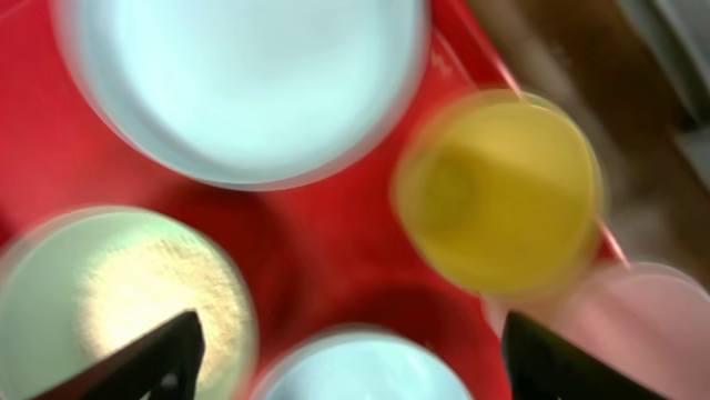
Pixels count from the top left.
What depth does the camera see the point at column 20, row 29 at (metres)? around 0.199 meters
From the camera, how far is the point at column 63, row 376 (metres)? around 0.179 meters
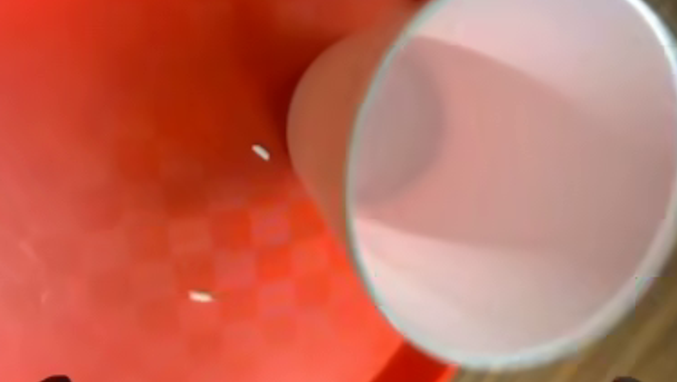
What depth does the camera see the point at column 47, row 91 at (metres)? around 0.156 meters
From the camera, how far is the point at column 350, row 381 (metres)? around 0.206 meters
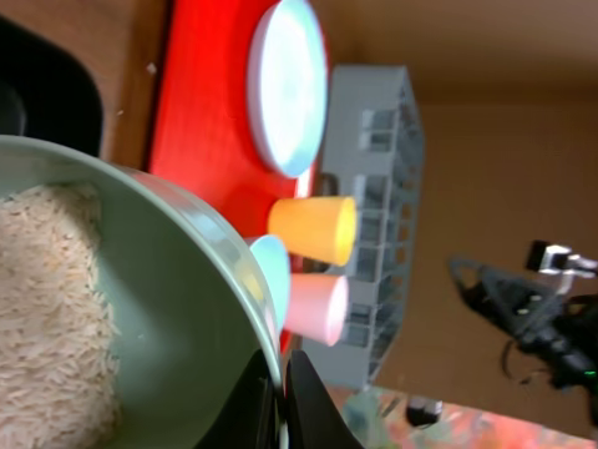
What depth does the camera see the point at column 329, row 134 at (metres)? around 0.604 meters
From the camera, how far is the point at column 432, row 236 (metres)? around 1.049 meters
